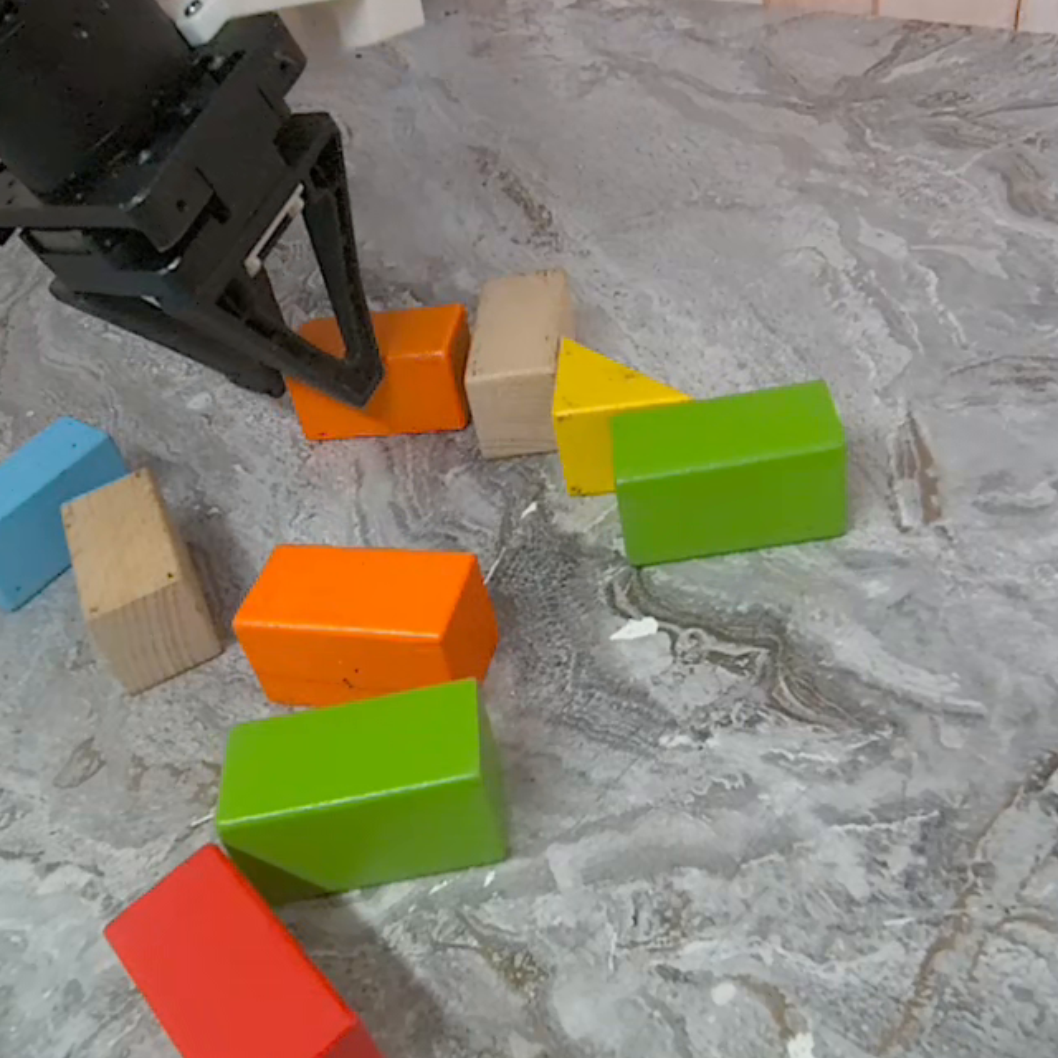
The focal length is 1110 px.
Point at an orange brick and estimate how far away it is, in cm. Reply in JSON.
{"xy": [352, 622], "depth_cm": 27.6}
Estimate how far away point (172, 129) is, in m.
0.286
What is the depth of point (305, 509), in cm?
36.4
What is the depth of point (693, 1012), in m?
0.223
